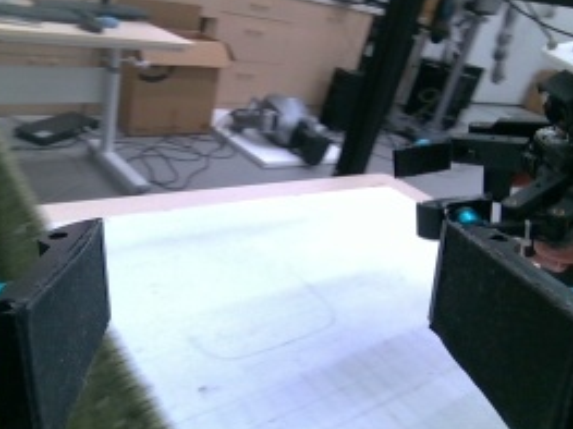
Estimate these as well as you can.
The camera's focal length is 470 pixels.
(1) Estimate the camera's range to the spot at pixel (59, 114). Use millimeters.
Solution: 2383 millimeters
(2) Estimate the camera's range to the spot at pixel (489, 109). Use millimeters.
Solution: 4817 millimeters
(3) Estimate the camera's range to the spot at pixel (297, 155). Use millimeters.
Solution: 2695 millimeters
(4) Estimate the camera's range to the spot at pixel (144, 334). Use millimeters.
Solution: 358 millimeters
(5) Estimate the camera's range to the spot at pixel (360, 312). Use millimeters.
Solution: 461 millimeters
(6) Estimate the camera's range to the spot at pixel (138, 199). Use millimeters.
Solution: 562 millimeters
